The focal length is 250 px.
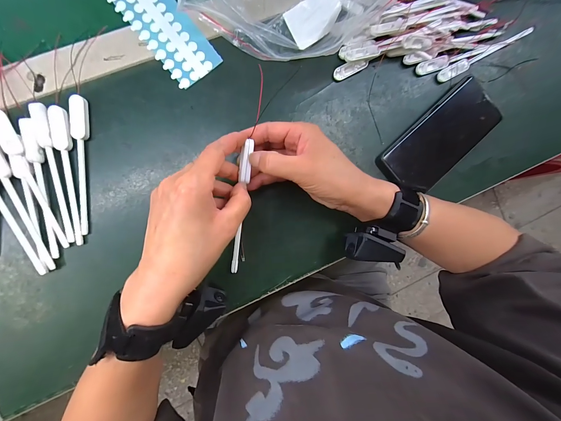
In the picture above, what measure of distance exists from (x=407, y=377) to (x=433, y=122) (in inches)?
11.25

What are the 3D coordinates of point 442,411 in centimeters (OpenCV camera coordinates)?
(12.3, 15.2, 18.7)

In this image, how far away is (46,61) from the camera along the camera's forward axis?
0.261 meters

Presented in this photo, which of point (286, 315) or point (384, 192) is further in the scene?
point (286, 315)

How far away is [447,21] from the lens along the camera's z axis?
304 millimetres

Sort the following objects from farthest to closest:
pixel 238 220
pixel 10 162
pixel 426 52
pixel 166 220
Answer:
pixel 426 52, pixel 10 162, pixel 238 220, pixel 166 220

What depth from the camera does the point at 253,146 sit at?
9.73 inches

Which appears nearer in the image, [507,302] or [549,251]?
[507,302]

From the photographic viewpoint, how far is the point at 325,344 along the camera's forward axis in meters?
0.266

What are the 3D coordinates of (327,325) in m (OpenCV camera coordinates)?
(0.058, 0.140, 0.298)

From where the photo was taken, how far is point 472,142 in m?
0.315

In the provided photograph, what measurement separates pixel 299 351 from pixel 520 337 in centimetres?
20.2

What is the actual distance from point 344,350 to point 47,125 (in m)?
0.384

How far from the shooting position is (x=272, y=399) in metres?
0.218

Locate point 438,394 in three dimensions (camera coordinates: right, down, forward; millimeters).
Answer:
(127, 147, 197)

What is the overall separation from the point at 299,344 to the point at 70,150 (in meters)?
0.321

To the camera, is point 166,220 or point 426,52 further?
point 426,52

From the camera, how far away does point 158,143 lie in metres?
0.282

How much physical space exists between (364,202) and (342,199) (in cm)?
2.2

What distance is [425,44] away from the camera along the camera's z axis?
296 mm

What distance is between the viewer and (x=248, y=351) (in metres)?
0.297

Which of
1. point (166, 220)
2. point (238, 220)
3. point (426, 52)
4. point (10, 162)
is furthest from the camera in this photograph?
point (426, 52)

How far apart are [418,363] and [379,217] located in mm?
138
